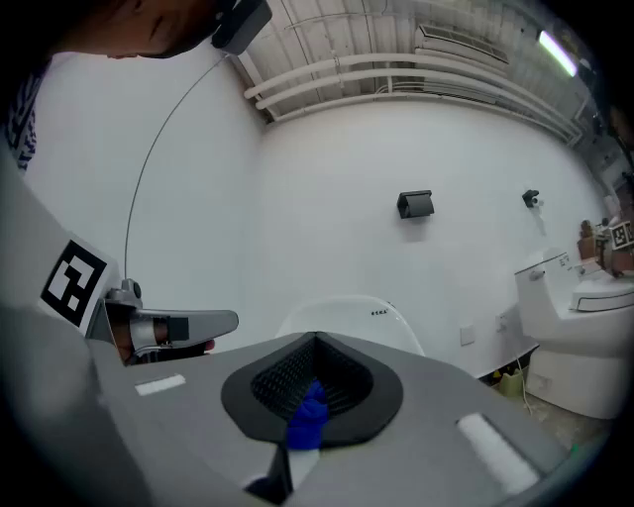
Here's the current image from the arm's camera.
the surface at <192, 157> depth (from camera) (cm) = 62
the surface at <183, 210> depth (from camera) (cm) = 59
the white wall at <326, 197> depth (from camera) (cm) = 87
the surface at <239, 307> depth (from camera) (cm) = 85
the surface at <275, 138> depth (from camera) (cm) = 118
the surface at <331, 120> depth (from camera) (cm) = 106
